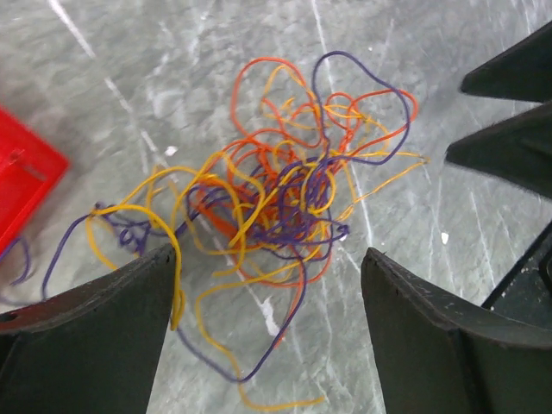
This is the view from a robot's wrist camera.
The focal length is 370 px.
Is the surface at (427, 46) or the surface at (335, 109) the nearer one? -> surface at (335, 109)
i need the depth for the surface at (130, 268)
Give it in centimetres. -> 12
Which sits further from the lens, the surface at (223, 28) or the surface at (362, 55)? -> surface at (362, 55)
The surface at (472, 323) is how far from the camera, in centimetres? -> 7
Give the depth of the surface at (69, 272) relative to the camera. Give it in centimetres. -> 22
